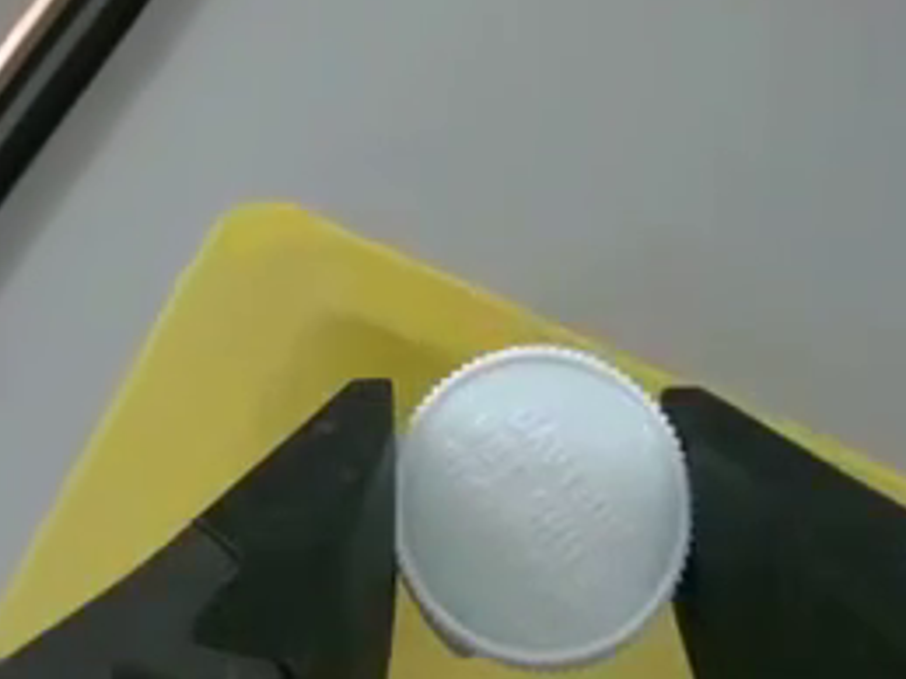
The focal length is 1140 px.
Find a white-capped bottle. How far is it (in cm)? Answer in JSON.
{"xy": [540, 502], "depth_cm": 9.2}
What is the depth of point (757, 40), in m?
0.346
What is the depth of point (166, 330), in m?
0.278
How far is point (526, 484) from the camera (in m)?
0.092
